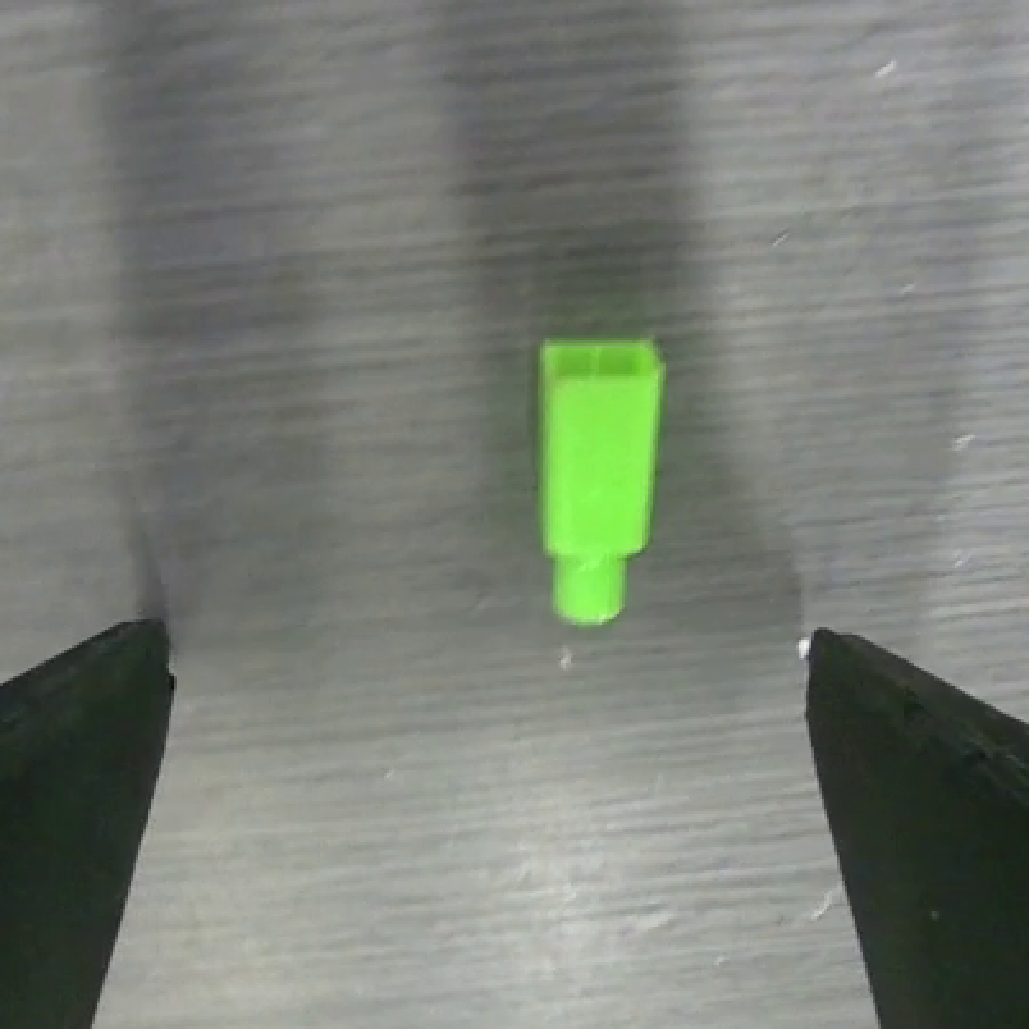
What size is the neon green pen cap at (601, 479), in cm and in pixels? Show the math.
Physical span ≈ 3.7 cm
Opposite edges: (601, 341), (601, 623)
Span in the image = 623 − 341 = 282 px
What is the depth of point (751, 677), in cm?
16.3
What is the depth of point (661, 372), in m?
0.138
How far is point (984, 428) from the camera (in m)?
0.145
